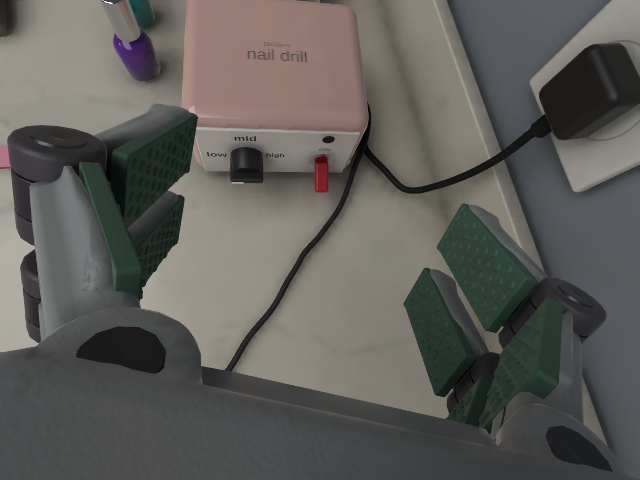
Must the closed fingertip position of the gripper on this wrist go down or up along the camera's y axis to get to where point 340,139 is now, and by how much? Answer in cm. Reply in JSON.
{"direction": "up", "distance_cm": 7.6}

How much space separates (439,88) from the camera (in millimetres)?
332

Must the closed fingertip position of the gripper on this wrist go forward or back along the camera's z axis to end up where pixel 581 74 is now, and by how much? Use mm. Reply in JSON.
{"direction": "forward", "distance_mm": 53}

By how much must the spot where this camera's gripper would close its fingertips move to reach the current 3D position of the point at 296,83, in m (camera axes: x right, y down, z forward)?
(-0.016, -0.113, 0.138)

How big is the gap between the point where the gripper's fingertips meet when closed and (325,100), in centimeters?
17.1

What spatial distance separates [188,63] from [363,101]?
131 millimetres

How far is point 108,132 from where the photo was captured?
83 millimetres

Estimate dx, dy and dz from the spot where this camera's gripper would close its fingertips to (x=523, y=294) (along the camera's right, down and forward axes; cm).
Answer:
(5.5, 1.7, -3.4)

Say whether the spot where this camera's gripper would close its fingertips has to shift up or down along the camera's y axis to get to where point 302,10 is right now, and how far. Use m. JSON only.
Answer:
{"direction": "up", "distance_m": 0.180}

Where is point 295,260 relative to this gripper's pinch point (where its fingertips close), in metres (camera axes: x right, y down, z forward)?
(-0.020, 0.021, 0.188)

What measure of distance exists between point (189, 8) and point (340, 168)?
171 mm

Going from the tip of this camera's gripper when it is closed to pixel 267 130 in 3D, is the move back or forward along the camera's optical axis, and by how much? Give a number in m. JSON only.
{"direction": "forward", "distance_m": 0.135}

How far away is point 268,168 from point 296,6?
13.0cm

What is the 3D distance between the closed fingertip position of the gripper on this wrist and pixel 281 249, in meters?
0.192

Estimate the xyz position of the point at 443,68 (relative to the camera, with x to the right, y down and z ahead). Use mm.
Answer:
(111, -154, 322)

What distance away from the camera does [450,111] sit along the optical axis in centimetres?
32.1

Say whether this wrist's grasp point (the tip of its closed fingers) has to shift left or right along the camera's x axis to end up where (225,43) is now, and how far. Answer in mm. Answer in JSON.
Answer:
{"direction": "left", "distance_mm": 68}

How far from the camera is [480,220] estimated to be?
120 millimetres

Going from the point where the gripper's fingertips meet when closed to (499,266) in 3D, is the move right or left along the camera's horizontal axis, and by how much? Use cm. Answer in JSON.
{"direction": "right", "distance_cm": 5.3}

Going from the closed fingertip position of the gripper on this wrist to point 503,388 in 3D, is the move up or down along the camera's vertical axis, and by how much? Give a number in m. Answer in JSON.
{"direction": "down", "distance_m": 0.032}
